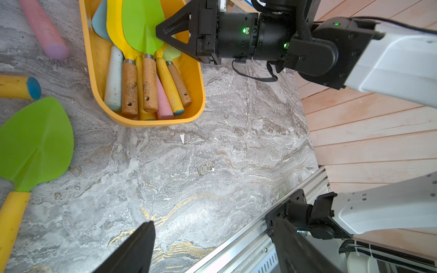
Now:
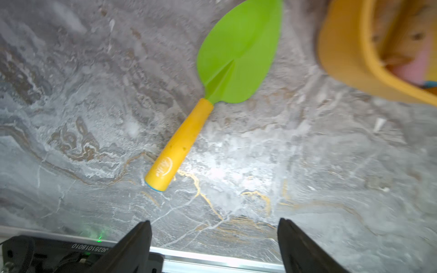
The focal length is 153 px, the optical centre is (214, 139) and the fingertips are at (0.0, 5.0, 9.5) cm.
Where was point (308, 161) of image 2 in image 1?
[152, 183]
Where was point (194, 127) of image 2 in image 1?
[13, 220]
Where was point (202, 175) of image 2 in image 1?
[52, 258]
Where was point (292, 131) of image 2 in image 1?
[126, 170]
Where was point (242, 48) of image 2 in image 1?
[40, 138]
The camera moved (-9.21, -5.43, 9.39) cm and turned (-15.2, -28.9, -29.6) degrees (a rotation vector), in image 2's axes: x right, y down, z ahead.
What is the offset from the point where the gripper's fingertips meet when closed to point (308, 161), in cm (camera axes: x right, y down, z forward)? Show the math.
In image 1: (152, 183)
Lens distortion: small
Without the rotation = (152, 183) rotated by (15.2, 28.9, 29.6) degrees = (228, 127)
Shift in x = 228 − 308 = -80 px
Pixels from centre = 228 − 214 = 14 px
Depth = (focal length × move right − pixels from centre × move ahead) ÷ shift = (153 × (-9.21) − 14 × 9.39) ÷ (-80) = (-1409.13 − 131.46) ÷ (-80) = -1540.59 ÷ (-80) = 19.3 cm
Right of the camera ≈ 12.0 cm
Down from the camera ≈ 2.6 cm
Offset = (right, down, depth) − fingertips = (12.0, 2.6, 19.3) − (0.0, 5.0, 9.5) = (12.0, -2.4, 9.8) cm
Between the fingers? no
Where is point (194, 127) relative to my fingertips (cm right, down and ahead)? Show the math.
In image 1: (13, 220)
Lens distortion: small
Without the rotation = (13, 220) rotated by (15.2, 28.9, 29.6) degrees = (147, 103)
Shift in x = 147 − 194 = -47 px
Pixels from centre = 147 − 214 = -67 px
Depth = (focal length × move right − pixels from centre × move ahead) ÷ shift = (153 × (-9.21) − (-67) × 9.39) ÷ (-47) = (-1409.13 − (-629.13)) ÷ (-47) = -780 ÷ (-47) = 16.6 cm
Right of the camera = (x − centre x) × depth ÷ focal length = (194 − 214) × 16.6 ÷ 153 = -2.2 cm
Down from the camera = (y − centre y) × depth ÷ focal length = (127 − 139) × 16.6 ÷ 153 = -1.3 cm
Offset = (right, down, depth) − fingertips = (-2.2, -1.3, 16.6) − (0.0, 5.0, 9.5) = (-2.2, -6.3, 7.1) cm
Between the fingers? no
